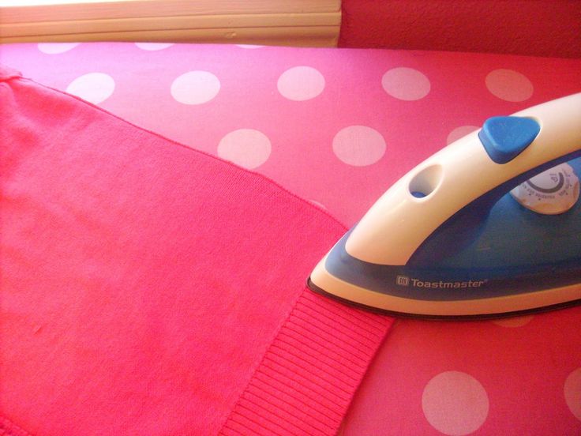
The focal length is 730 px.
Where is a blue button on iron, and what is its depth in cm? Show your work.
Pixel: (507, 137)
Opposite edges: (483, 144), (540, 125)
Span in pixels = sqrt((540 - 483)^2 + (144 - 125)^2) = 60 px
Physical span ≈ 3.4 cm
Distance from the camera = focal length * physical span / span in pixels = 730 * 3.4 / 60 = 41.4 cm
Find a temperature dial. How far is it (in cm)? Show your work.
Pixel: (549, 191)
Opposite edges: (515, 199), (578, 182)
Span in pixels = sqrt((578 - 515)^2 + (199 - 182)^2) = 65 px
Physical span ≈ 4.3 cm
Distance from the camera = focal length * physical span / span in pixels = 730 * 4.3 / 65 = 48.3 cm
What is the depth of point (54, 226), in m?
0.524
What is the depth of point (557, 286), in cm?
47.5
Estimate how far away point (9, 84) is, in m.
0.582
